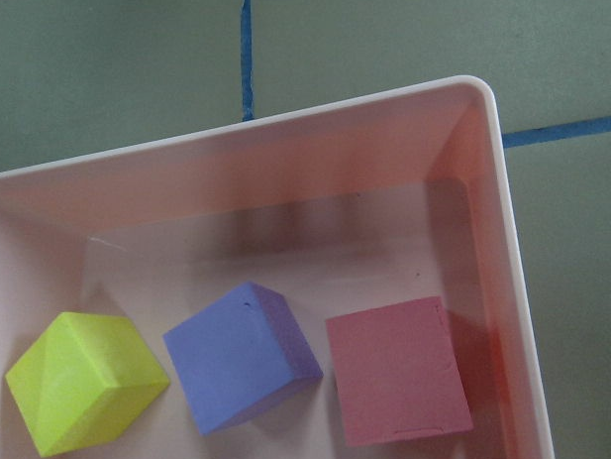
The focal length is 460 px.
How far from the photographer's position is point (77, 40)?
17.94 inches

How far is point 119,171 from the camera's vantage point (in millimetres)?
281

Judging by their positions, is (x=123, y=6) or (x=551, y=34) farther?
(x=123, y=6)

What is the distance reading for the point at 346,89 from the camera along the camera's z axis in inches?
13.59

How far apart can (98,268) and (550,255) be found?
33.0 cm

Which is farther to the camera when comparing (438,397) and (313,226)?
(313,226)

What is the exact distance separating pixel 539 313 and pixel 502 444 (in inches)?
3.02

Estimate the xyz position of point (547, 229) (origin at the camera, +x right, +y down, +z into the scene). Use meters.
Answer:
(0.147, 0.000, 0.277)

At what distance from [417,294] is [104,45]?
0.375 metres

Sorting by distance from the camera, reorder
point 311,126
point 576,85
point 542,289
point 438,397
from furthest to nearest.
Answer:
point 576,85 > point 542,289 > point 311,126 > point 438,397

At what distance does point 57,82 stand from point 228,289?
28.9 cm

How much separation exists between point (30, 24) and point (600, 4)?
1.732 feet

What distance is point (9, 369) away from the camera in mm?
312

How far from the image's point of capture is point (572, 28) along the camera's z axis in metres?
0.303

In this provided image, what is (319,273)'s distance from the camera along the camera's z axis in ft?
1.027

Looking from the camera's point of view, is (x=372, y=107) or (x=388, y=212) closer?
(x=372, y=107)

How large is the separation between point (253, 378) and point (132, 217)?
0.177m

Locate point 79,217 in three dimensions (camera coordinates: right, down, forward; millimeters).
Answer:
(-172, -9, 351)

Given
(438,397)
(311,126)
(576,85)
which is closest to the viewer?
(438,397)

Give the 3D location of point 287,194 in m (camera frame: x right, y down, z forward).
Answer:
(-0.012, -0.024, 0.321)

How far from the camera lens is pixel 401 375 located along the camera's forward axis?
225mm

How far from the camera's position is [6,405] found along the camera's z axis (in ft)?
1.003

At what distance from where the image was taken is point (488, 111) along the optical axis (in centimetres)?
20.1
